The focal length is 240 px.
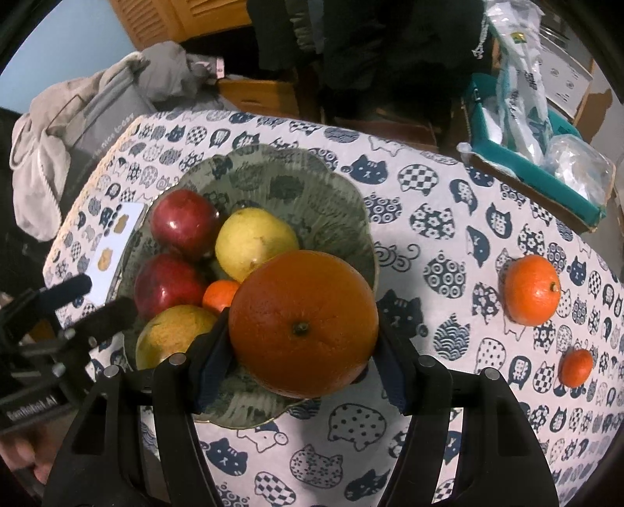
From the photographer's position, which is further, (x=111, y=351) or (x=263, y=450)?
(x=111, y=351)

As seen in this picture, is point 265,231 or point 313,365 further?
point 265,231

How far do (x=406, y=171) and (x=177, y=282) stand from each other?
0.23 m

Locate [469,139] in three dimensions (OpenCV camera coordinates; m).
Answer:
(0.280, -0.188, 0.296)

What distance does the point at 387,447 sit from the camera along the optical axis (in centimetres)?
12.3

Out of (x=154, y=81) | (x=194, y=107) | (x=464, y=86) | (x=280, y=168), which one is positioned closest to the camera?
(x=280, y=168)

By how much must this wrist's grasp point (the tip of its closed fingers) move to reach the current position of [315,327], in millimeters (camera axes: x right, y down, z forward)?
(4, -11, -50)

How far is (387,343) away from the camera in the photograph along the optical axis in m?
0.08

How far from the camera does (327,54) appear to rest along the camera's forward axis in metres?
0.33

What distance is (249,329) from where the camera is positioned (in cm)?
8.4

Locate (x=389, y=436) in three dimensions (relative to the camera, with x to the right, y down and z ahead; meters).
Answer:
(0.062, 0.131, 0.126)

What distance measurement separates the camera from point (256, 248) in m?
0.15

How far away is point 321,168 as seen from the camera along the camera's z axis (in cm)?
19.5

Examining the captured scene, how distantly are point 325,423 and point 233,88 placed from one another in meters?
0.90

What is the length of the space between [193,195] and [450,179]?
0.24 meters

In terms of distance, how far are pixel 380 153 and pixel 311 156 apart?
0.08m

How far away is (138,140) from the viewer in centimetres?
34.1

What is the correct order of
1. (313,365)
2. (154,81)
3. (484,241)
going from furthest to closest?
(154,81) > (484,241) > (313,365)

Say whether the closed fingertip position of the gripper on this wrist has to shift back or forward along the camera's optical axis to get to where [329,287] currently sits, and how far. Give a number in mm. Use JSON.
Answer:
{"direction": "back", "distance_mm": 43}

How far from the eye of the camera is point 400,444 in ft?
0.40

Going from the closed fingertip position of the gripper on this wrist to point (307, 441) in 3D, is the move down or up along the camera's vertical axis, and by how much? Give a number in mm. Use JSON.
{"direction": "down", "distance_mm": 103}

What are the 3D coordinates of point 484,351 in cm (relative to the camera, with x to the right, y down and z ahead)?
(15.5, 8.4, 14.8)

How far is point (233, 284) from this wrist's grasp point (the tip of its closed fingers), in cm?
7.2

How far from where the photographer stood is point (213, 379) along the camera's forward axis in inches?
2.88

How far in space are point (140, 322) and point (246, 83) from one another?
0.76 metres

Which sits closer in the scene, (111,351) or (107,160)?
(111,351)

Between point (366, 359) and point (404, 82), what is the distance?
56.5 centimetres
